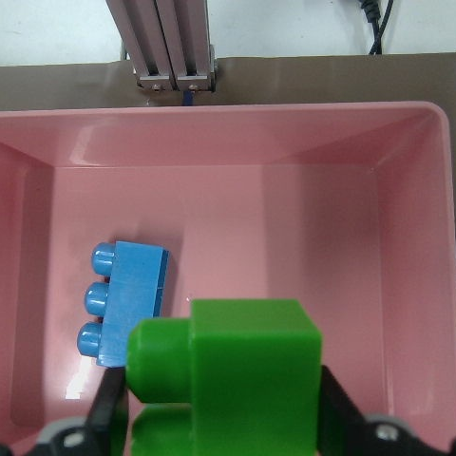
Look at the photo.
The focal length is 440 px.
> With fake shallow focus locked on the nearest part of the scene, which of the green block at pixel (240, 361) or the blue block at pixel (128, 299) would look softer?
the blue block
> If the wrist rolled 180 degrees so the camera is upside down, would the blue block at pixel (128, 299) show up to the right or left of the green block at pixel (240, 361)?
right
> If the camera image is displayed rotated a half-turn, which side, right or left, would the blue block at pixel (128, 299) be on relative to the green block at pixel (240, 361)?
right
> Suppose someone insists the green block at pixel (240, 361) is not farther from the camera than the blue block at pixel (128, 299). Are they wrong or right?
right
